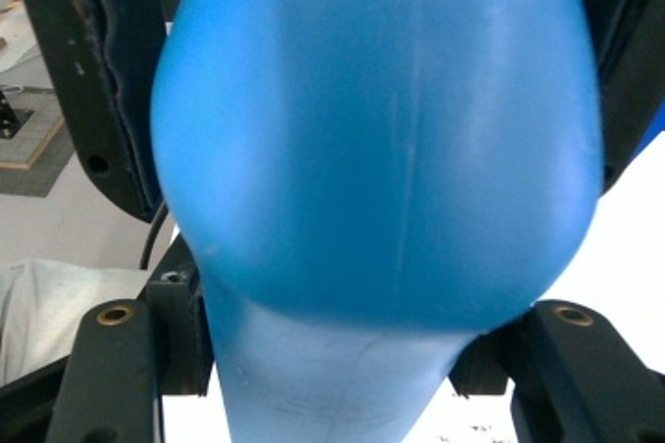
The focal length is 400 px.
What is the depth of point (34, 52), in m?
2.015
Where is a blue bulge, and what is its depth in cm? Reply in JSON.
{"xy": [379, 157], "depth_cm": 4.1}
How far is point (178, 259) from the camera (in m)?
0.084
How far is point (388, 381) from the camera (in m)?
0.063
